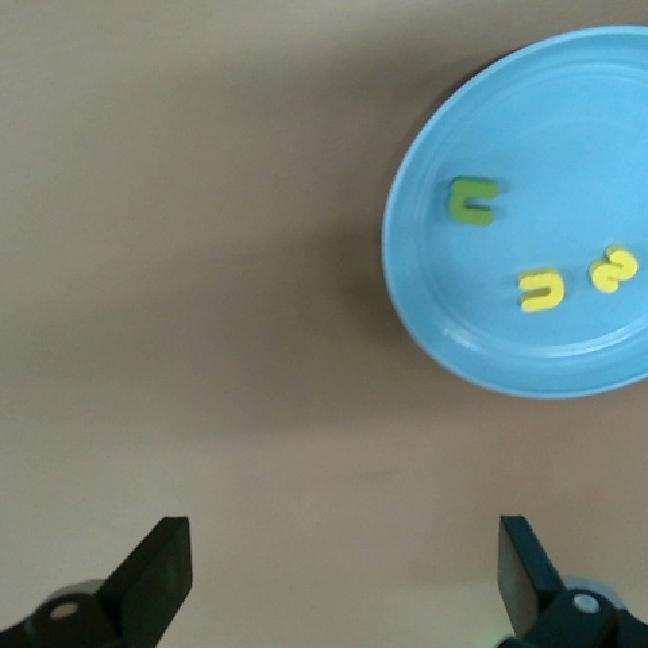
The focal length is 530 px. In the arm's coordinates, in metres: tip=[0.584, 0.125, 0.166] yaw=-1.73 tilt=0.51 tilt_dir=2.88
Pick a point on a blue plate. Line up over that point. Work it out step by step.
Blue plate: at (628, 138)
Spot straight below the gripper: (375, 280)
Offset right in the image: about 0.123 m
Offset up in the image: about 0.079 m
Image right, in the arm's axes = (cos(yaw), sin(yaw)) = (cos(-1.73), sin(-1.73)) = (-0.159, -0.987)
Image up, in the arm's axes = (-sin(yaw), cos(yaw)) = (0.987, -0.159)
Move = offset right * image right + offset up * image up = 0.123 * (-0.159, -0.987) + 0.079 * (0.987, -0.159) = (0.058, -0.134) m
New position = tip + move = (0.584, 0.125) + (0.058, -0.134) = (0.642, -0.009) m
Length of the move = sqrt(0.058^2 + (-0.134)^2) = 0.146 m
Already lined up (within 0.02 m)? 0.146 >= 0.02, so no
